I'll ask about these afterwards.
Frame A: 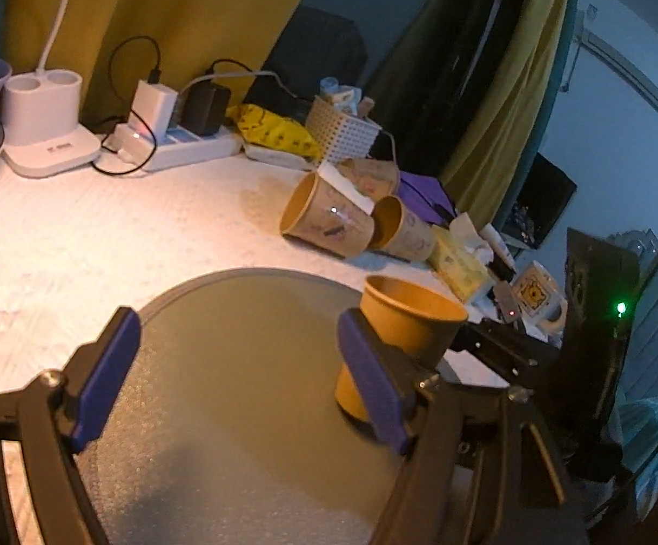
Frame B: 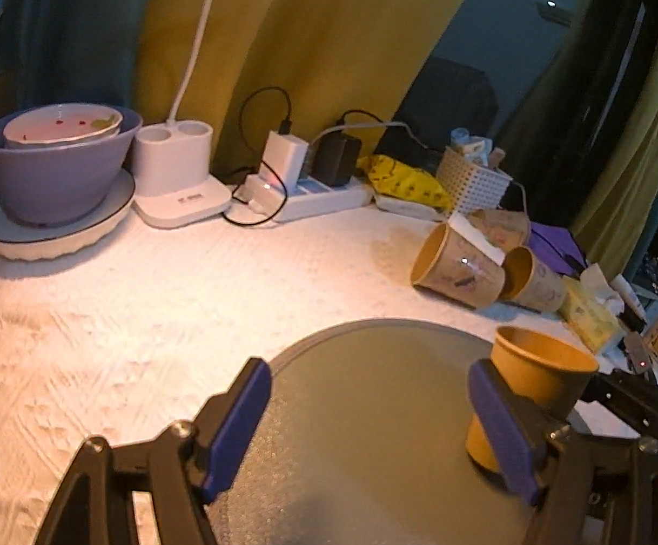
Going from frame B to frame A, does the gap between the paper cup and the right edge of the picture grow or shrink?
grow
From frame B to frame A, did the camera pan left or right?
right
